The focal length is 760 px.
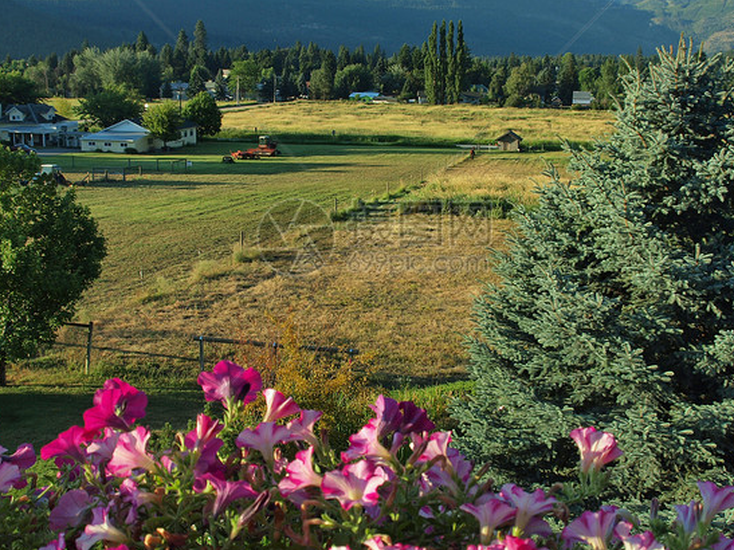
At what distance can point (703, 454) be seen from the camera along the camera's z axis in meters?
6.05

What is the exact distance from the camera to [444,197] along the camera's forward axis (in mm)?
36289

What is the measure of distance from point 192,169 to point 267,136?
2128 cm

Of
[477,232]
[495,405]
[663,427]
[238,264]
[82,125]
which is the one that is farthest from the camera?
[82,125]

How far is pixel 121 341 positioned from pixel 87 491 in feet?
54.8

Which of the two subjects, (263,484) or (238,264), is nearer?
(263,484)

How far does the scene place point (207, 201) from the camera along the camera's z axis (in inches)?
1497

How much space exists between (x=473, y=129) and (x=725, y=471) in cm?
7067

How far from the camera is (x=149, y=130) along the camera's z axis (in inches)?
2443

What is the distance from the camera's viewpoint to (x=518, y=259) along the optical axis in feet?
25.4

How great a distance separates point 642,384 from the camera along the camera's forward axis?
6420 mm

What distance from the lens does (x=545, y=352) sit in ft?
24.0

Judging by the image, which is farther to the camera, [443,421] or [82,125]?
[82,125]

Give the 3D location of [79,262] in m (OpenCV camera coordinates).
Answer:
(-6.27, -0.29, 16.71)

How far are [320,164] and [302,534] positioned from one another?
53.2 metres

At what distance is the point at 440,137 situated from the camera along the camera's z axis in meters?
69.1

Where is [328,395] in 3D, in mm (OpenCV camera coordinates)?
(-466, 1439, 9260)

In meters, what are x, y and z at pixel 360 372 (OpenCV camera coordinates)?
(-0.12, 1.82, 14.46)

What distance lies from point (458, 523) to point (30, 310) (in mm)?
15372

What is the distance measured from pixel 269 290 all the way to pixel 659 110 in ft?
54.3

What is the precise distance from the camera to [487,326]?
7900 millimetres

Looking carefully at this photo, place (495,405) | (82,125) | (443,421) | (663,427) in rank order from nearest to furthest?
(663,427) → (495,405) → (443,421) → (82,125)

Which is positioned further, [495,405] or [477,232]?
[477,232]
